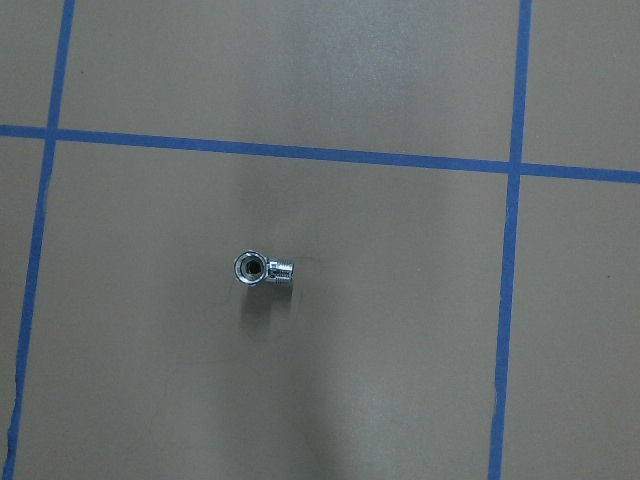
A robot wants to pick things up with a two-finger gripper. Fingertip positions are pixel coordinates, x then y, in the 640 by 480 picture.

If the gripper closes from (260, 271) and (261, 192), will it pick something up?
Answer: No

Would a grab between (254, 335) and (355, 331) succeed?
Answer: No

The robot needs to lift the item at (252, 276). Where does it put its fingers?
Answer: [[266, 238], [269, 296]]

